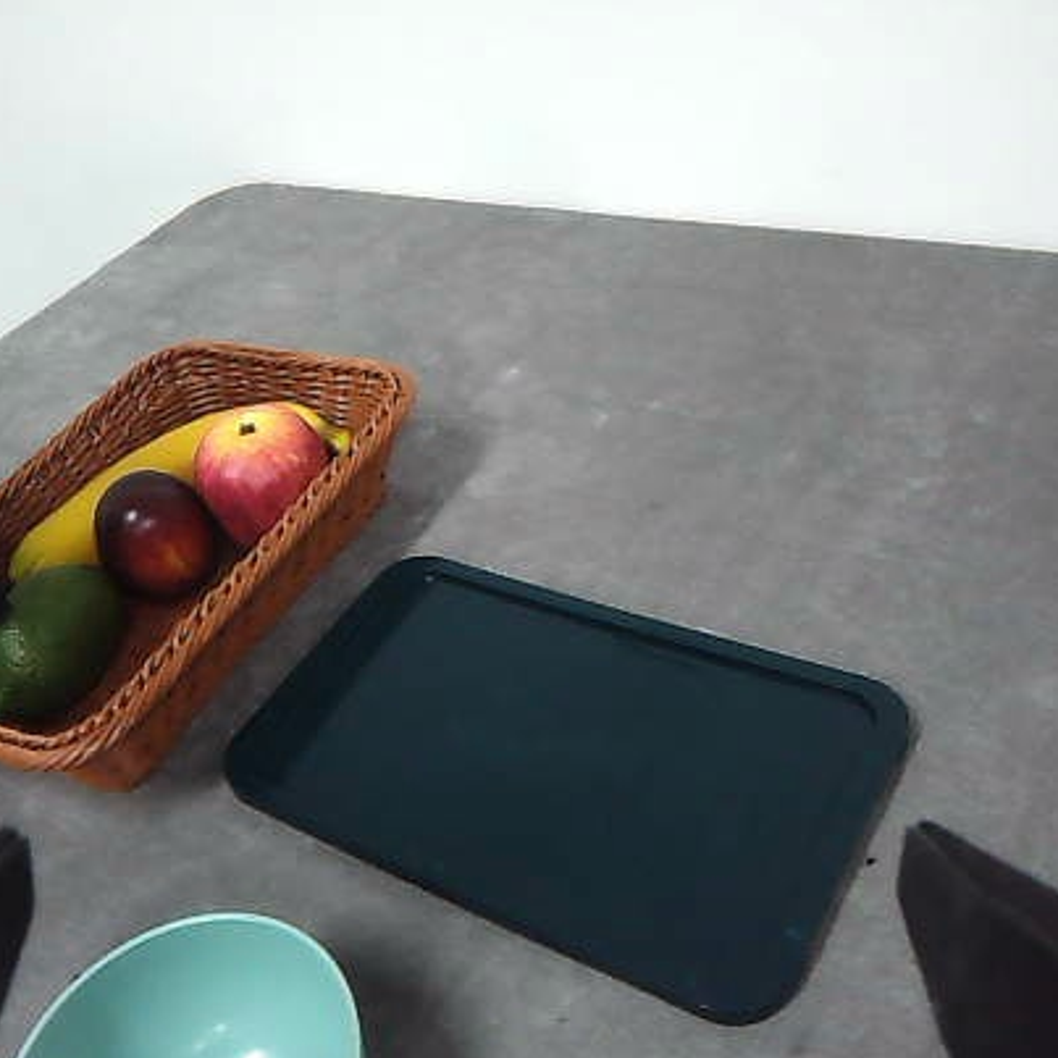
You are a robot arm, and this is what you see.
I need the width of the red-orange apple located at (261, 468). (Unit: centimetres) 6.7 centimetres
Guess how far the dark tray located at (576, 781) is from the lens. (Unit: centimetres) 48.9 centimetres
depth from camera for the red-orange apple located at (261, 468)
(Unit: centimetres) 59.0 centimetres
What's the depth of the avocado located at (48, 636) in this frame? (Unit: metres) 0.558 metres
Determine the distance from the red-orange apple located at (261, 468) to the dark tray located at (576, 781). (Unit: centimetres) 22.6 centimetres
